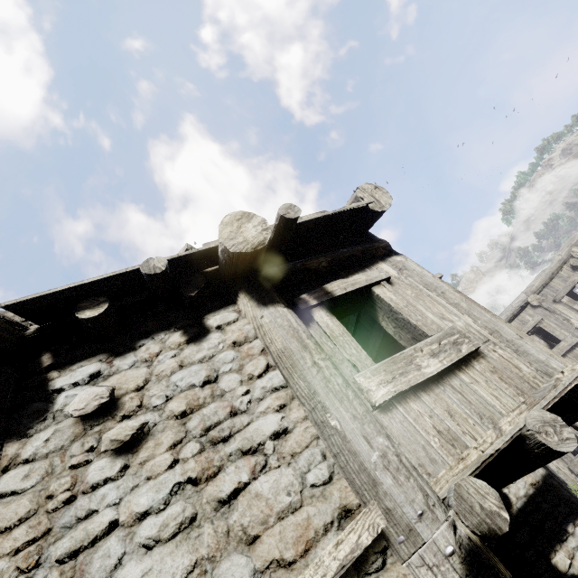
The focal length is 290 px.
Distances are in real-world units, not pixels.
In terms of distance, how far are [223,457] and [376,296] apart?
2502 mm

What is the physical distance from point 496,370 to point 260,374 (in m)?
2.29

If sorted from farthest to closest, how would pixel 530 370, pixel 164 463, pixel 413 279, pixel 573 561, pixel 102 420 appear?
pixel 573 561 → pixel 413 279 → pixel 530 370 → pixel 102 420 → pixel 164 463

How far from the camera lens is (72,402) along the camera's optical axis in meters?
2.31

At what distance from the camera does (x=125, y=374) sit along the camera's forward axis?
2.64 m

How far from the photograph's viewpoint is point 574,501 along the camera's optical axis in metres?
5.87

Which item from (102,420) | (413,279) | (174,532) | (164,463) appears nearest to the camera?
(174,532)

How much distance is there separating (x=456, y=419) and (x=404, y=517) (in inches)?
41.8

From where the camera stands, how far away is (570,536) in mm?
5523

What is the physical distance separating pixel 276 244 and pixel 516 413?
2771 mm

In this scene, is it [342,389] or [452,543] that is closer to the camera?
[452,543]

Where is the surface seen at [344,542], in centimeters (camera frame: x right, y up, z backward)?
(32, -144, -164)

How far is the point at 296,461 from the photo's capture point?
80.9 inches

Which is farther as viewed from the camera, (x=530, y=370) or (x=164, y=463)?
(x=530, y=370)

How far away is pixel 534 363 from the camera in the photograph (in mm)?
2869

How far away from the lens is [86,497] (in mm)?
1896

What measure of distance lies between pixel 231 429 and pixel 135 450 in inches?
27.5

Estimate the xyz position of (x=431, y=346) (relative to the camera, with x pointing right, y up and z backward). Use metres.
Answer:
(1.43, -0.58, -2.91)

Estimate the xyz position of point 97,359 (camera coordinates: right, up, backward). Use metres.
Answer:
(-1.81, -0.67, -2.75)

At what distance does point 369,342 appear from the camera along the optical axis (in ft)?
16.6

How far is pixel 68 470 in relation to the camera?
2023 millimetres

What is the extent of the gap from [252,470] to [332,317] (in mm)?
1761

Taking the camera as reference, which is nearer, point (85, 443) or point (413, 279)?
point (85, 443)
